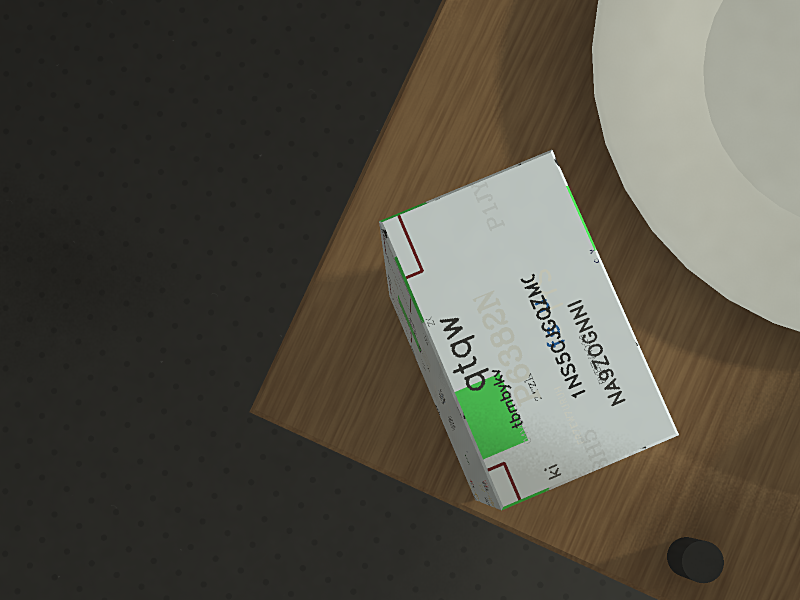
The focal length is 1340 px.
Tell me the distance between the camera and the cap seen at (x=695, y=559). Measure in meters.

The camera is 0.513 meters from the cap seen at (x=695, y=559).

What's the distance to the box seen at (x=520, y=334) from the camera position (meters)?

The depth is 0.388 meters.

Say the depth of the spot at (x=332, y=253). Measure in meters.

It's about 0.561 meters away.

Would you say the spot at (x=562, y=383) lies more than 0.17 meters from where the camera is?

Yes

